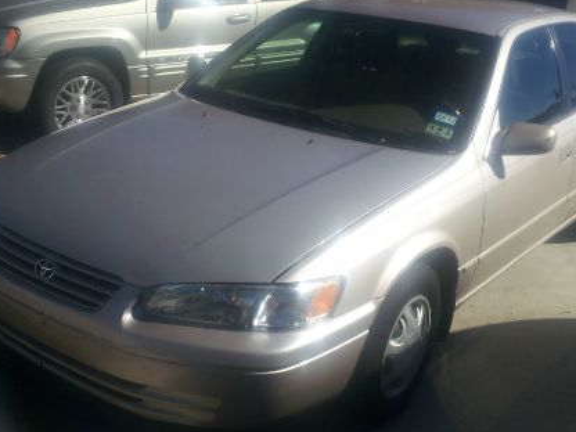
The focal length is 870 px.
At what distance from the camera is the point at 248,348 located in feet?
9.40

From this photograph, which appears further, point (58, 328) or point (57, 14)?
point (57, 14)

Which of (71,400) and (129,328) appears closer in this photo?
(129,328)

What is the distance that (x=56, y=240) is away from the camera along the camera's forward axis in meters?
3.15

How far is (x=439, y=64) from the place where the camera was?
4.33 metres

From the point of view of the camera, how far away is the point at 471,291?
4140 mm

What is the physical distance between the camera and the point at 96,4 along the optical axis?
21.7ft

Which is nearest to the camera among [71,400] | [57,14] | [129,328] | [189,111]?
[129,328]

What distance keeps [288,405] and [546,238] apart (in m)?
2.55

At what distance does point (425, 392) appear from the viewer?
405 cm

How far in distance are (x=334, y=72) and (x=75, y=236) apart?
1854 mm

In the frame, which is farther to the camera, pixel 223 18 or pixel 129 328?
pixel 223 18

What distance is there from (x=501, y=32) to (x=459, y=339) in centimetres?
160

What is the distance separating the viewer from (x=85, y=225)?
3.20 m

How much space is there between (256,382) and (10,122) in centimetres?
559

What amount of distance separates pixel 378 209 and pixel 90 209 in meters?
1.10

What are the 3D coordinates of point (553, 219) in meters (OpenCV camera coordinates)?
(1.49, 0.02, 4.92)

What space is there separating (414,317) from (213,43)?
4248 millimetres

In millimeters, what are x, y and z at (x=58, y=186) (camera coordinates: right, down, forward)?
(-925, -120, 3479)

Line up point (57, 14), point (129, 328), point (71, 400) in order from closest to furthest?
point (129, 328) < point (71, 400) < point (57, 14)

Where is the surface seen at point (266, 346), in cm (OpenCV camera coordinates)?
(-7, 43, 287)

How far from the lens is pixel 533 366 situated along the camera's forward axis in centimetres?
440

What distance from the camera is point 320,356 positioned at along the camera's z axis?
3004 mm
